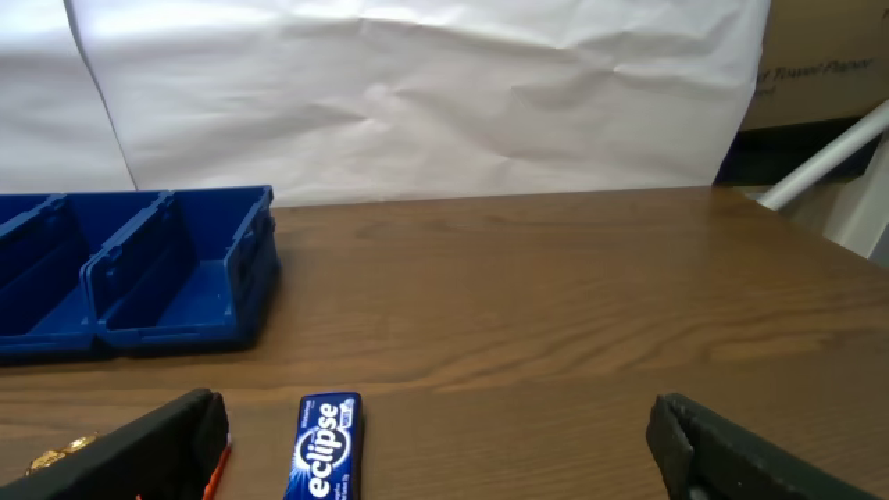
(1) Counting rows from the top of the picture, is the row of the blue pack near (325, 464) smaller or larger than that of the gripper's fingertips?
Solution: Larger.
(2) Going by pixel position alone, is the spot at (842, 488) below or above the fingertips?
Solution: Below.
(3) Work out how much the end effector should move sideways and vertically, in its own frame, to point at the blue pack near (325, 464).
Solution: Left 2.6 inches and down 5.8 inches.
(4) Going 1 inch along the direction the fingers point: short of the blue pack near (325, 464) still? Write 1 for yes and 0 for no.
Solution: 1
